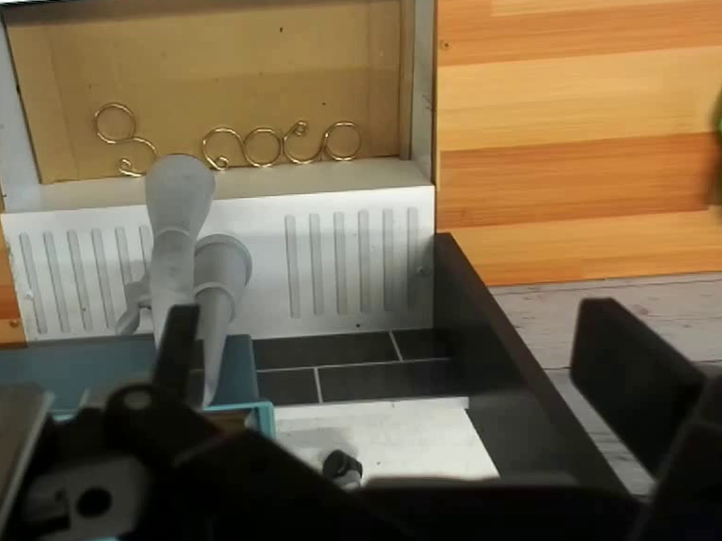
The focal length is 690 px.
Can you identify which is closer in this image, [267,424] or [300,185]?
[267,424]

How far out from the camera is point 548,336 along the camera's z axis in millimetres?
476

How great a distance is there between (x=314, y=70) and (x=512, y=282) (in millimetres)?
242

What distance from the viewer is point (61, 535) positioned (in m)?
0.11

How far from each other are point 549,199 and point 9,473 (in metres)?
0.49

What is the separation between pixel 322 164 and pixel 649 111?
0.843ft

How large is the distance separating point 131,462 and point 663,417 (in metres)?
0.10

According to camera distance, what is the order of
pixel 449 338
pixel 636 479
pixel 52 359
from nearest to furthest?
pixel 636 479
pixel 52 359
pixel 449 338

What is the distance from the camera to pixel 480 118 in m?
0.50

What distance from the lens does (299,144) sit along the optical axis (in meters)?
0.61

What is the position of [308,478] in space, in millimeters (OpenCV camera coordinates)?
(-7, 27, 89)

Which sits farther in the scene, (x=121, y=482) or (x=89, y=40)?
(x=89, y=40)

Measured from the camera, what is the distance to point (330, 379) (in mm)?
510

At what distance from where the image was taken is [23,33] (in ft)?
1.78

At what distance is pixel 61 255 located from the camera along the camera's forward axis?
1.721ft

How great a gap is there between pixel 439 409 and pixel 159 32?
14.84 inches

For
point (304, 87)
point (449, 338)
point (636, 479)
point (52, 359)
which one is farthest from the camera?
point (304, 87)

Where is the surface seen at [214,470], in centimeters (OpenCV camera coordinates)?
(-1.9, 2.6, 8.9)

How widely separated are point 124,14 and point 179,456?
0.54 m

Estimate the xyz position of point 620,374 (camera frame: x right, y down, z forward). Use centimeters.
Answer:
(5.3, 2.1, 15.0)

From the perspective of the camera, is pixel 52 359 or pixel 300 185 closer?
pixel 52 359

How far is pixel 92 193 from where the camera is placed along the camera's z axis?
555 millimetres

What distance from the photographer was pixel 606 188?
0.53 metres
